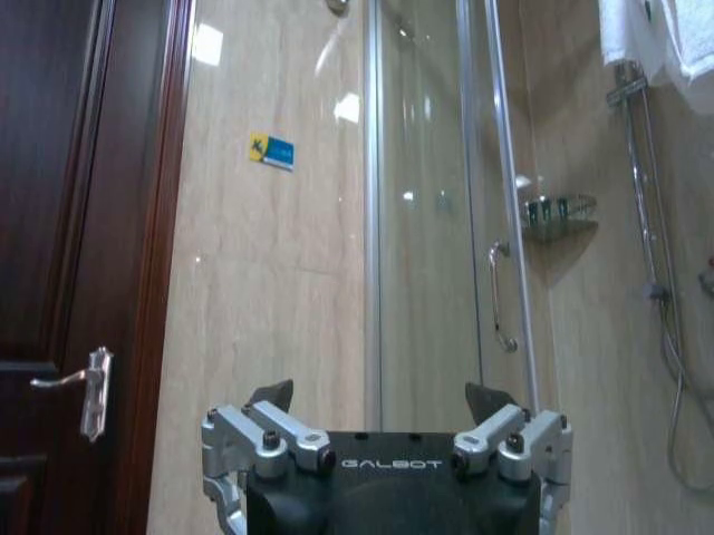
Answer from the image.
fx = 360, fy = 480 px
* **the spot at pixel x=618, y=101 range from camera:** 1271 millimeters
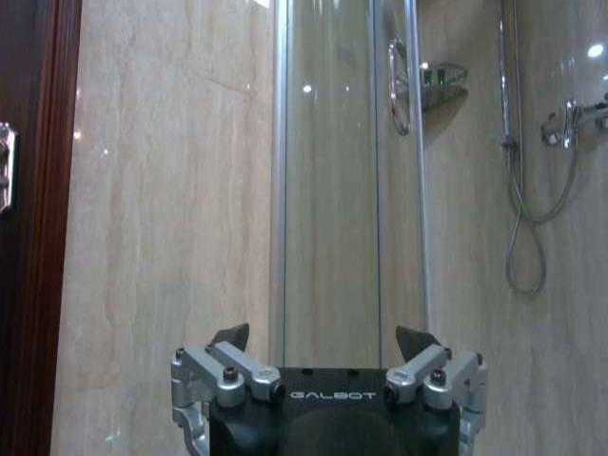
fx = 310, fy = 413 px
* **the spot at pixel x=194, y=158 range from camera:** 833 millimeters
